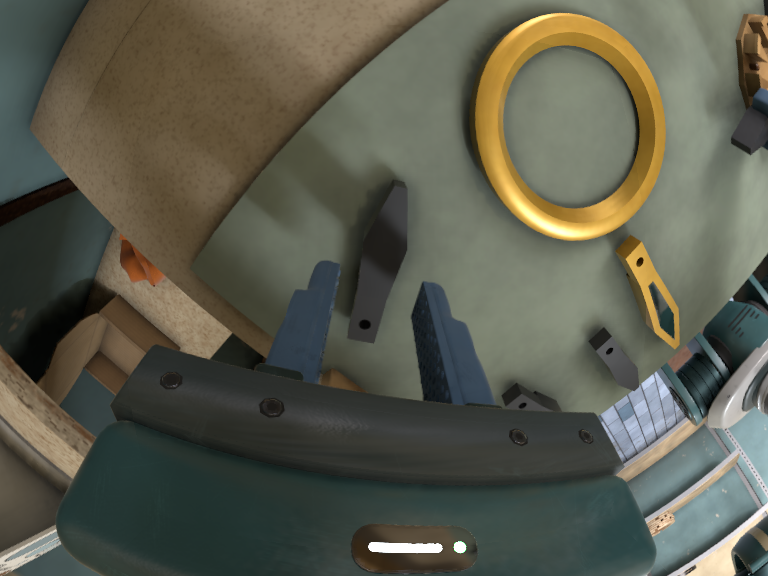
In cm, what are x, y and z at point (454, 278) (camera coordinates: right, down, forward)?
(4.1, -0.6, 19.3)

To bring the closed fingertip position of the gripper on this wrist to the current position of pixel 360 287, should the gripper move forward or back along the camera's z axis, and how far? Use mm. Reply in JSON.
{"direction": "forward", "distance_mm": 21}

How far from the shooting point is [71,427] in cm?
12.7

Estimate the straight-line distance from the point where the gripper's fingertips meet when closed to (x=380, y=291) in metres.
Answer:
0.023

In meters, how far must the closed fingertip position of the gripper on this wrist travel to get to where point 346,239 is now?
0.043

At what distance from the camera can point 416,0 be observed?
12.8 cm

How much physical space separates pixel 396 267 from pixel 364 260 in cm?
1.7

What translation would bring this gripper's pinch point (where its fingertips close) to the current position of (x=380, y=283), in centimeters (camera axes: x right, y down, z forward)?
(0.1, -0.4, 2.0)

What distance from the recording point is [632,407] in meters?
1.682

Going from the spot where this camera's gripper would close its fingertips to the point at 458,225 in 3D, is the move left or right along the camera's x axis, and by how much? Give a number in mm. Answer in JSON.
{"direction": "right", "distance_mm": 44}

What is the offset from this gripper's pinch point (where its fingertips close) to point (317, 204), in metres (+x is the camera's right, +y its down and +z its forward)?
(-0.032, -0.045, 0.017)

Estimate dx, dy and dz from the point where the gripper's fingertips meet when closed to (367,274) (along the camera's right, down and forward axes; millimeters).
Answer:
(-5, -8, 18)

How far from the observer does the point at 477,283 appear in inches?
7.67

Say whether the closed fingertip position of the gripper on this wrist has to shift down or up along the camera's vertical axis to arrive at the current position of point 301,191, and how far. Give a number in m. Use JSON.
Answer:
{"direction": "up", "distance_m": 0.052}

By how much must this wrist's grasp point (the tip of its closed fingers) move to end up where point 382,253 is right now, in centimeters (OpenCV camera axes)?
(0.2, -1.8, 1.2)

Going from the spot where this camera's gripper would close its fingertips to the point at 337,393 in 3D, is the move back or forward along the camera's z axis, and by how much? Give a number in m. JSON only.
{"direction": "back", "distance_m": 0.089}

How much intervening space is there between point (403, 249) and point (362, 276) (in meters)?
0.025

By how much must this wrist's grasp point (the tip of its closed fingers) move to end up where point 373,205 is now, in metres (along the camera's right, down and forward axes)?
(-0.002, -0.044, 0.019)

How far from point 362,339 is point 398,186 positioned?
0.291ft

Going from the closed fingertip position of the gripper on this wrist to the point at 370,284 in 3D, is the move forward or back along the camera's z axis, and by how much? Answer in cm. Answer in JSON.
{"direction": "forward", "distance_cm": 2.0}
